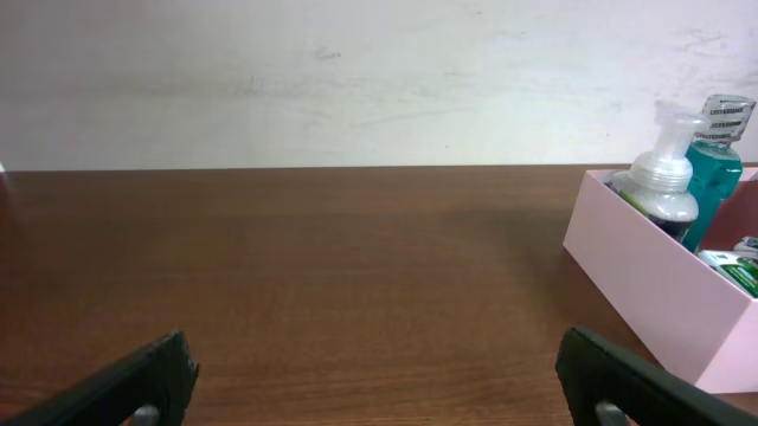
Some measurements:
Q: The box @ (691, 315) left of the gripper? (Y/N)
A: N
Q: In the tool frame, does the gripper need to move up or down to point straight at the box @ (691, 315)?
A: Shift down.
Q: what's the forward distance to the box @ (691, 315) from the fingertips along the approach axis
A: 14.0 cm ahead.
